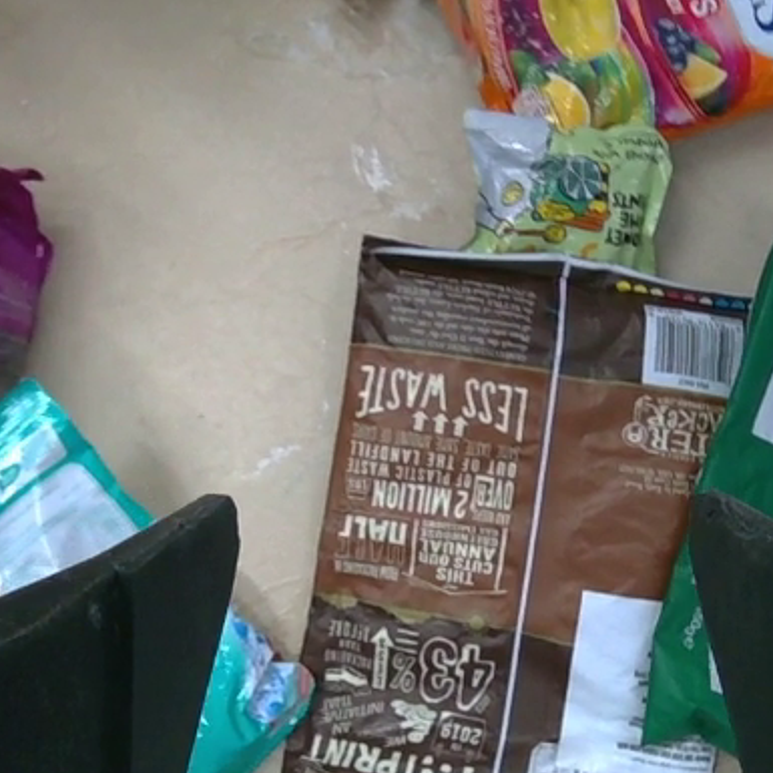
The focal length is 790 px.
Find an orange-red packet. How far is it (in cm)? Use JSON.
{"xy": [669, 31], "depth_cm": 31.6}
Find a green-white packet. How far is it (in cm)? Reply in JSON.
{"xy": [19, 502], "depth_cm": 27.6}
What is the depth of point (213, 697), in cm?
28.8
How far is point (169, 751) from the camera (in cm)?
11.5
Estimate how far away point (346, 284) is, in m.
0.342
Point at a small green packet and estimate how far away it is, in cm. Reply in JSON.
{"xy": [581, 191], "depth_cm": 31.0}
